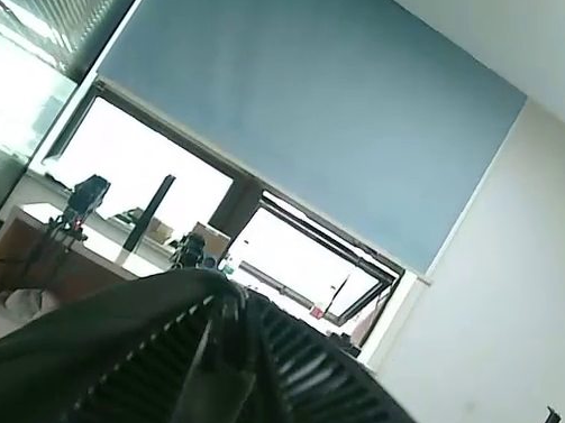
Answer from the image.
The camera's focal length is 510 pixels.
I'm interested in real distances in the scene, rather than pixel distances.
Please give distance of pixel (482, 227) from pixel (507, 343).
approx. 0.71 meters

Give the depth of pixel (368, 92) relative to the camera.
approx. 2.82 meters

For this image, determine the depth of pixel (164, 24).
approx. 2.70 meters

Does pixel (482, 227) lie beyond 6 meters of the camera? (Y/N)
N

